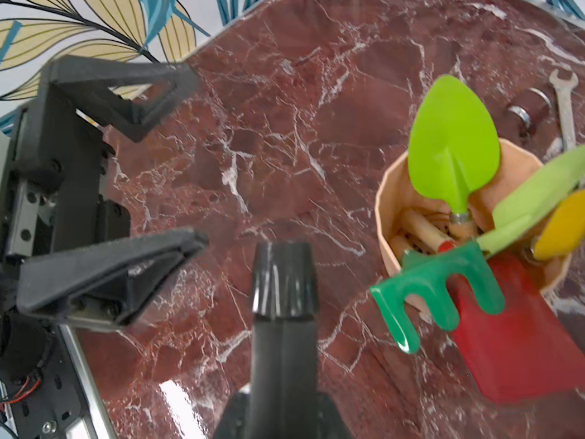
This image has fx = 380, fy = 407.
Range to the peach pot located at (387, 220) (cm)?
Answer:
32.7 centimeters from the camera.
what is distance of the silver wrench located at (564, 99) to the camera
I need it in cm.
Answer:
The silver wrench located at (564, 99) sits about 44.1 centimeters away.
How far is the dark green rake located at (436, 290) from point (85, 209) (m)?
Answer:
0.221 meters or so.
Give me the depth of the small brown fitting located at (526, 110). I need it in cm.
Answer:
Around 41.4 centimeters.
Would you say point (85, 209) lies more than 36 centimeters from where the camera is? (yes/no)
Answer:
No.
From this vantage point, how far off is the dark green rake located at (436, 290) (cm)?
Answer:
Estimated at 24.8 centimeters.
